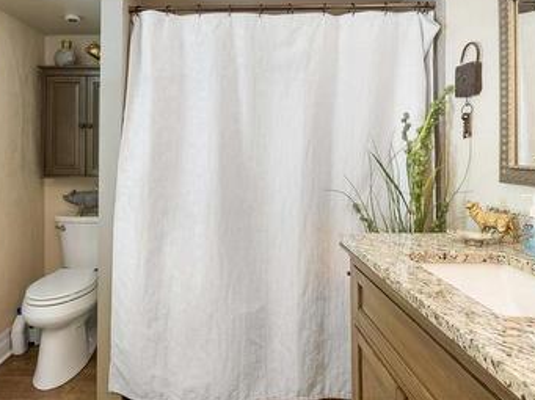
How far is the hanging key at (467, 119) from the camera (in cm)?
160.4
